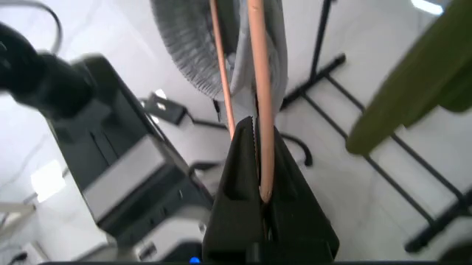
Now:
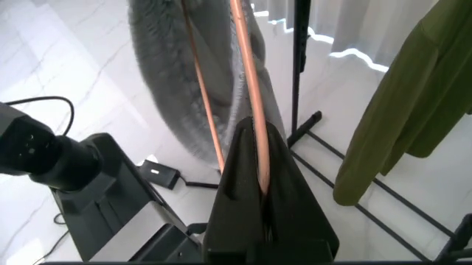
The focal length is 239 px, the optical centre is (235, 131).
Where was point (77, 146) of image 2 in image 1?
[64, 65]
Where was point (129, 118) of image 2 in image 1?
[135, 47]
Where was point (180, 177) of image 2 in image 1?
[187, 113]
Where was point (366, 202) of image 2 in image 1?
[377, 156]
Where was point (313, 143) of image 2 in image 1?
[331, 90]
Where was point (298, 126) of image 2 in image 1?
[318, 68]
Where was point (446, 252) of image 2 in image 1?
[450, 210]
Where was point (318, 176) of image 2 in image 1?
[332, 124]
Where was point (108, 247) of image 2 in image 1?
[103, 179]
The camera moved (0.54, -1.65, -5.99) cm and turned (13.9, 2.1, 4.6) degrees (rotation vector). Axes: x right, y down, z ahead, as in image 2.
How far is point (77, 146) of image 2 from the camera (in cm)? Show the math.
Same point in image 1: (64, 65)
Lens distortion: small
Without the rotation = (64, 65) rotated by (-13.9, -2.1, -4.6) degrees = (53, 138)
Parallax in x = 53 - 77 = -24 px
Pixels from centre = 53 - 235 = -182 px
Depth = (focal length * move right - pixels from centre * move ahead) / parallax = (239 * 0.54 - (-182) * (-5.99)) / (-24) = (129.06 - 1090.18) / (-24) = -961.12 / (-24) = 40.0 cm
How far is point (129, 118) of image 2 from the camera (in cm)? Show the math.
Same point in image 1: (135, 47)
Lens distortion: small
Without the rotation = (135, 47) rotated by (-13.9, -2.1, -4.6) degrees = (126, 115)
Parallax in x = 126 - 129 = -3 px, too small to triangulate
Estimated depth ≈ 143.5 cm
